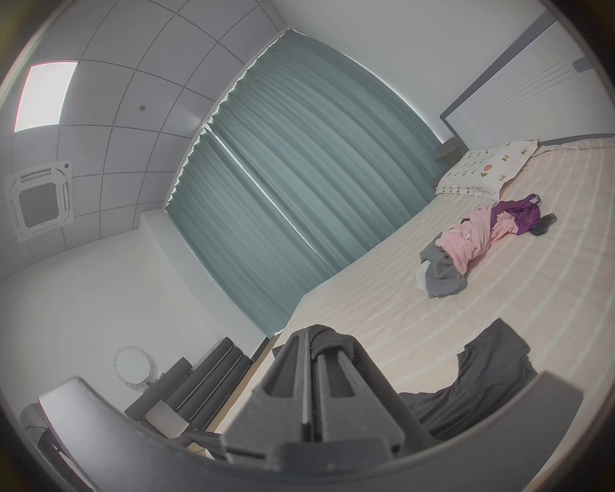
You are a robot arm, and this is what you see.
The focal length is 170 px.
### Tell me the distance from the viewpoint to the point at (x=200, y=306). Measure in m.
2.065 metres

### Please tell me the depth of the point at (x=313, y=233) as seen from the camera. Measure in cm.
177.6 centimetres

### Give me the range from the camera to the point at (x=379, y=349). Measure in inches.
17.7 inches

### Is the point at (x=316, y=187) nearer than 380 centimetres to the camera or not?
yes

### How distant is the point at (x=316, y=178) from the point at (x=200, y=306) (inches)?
88.9 inches

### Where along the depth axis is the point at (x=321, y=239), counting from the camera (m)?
1.769 metres

